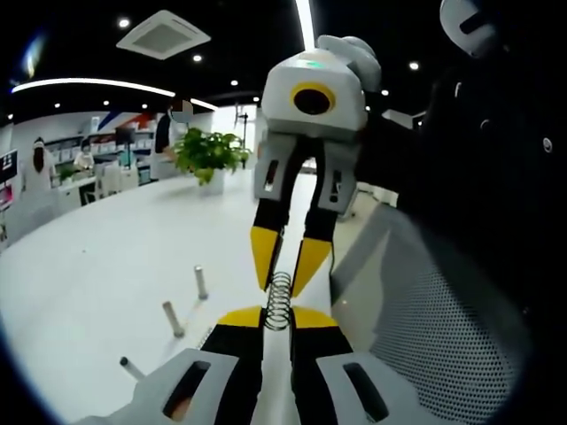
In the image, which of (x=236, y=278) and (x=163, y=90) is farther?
(x=163, y=90)

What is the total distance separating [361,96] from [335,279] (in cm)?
30.1

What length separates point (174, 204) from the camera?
27.34 inches

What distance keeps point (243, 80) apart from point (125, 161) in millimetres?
3144

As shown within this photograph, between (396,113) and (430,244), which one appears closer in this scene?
(430,244)

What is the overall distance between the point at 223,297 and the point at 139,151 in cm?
508.0

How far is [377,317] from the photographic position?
18.6 cm

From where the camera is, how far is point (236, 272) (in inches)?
12.95

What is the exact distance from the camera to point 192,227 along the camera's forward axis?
0.495m

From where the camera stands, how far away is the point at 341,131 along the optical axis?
125 millimetres

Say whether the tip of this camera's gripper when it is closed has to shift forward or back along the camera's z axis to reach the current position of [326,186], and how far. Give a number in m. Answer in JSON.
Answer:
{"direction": "forward", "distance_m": 0.020}

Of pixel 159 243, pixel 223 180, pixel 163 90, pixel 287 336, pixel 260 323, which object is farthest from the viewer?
pixel 163 90

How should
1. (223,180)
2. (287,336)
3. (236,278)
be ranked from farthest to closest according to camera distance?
(223,180) > (236,278) > (287,336)

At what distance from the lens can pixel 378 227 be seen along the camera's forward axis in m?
0.265

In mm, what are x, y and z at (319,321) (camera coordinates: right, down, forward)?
(19, 52, 83)

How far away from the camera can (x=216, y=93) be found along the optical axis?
375.4 cm

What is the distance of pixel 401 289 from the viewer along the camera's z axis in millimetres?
173

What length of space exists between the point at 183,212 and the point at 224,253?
1.112ft

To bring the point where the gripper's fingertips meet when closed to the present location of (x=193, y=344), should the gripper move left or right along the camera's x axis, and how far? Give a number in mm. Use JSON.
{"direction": "left", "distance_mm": 112}

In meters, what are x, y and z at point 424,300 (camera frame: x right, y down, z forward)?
(0.141, 0.081, 0.133)

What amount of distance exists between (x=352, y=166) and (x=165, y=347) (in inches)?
11.02

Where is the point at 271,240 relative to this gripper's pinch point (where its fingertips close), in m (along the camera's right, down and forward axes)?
(-0.011, -0.043, 0.018)

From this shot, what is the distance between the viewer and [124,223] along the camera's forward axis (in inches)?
18.73

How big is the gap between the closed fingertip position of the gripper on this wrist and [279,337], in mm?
128

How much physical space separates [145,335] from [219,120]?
5359mm

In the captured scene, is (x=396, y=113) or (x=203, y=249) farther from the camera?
(x=396, y=113)

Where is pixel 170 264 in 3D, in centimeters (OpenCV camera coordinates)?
(-22.5, 9.1, 32.1)
